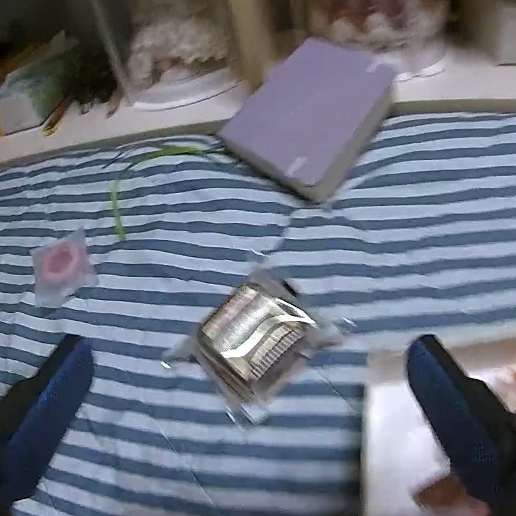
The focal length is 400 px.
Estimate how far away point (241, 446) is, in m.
0.204
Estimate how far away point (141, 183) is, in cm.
34.6
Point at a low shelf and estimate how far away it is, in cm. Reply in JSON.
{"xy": [515, 93], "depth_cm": 32.8}
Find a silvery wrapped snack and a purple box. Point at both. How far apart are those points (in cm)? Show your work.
Silvery wrapped snack: at (256, 338), depth ≈ 21.6 cm
Purple box: at (308, 119), depth ≈ 30.5 cm
Gap across the image ≈ 15.3 cm
Depth gap = 30.5 - 21.6 = 8.9 cm
Distance = sqrt(gap across the image^2 + depth gap^2) = sqrt(15.3^2 + 8.9^2) = 17.7 cm
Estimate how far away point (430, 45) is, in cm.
36.8
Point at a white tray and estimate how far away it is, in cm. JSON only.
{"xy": [392, 448], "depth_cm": 18.4}
